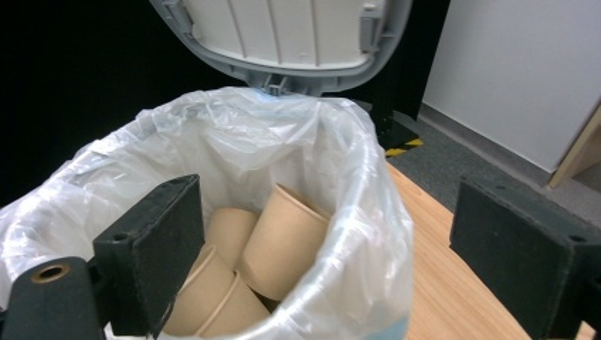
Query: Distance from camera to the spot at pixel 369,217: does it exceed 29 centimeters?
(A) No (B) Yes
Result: (A)
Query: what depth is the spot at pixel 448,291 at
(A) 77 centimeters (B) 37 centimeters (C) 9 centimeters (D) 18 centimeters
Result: (B)
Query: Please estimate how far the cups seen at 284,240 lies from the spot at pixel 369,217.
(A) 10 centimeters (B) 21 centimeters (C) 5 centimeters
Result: (A)
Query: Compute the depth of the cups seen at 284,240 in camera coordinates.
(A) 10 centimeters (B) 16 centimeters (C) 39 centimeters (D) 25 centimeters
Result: (D)
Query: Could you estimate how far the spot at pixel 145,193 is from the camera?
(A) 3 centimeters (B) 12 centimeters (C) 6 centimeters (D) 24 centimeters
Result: (D)
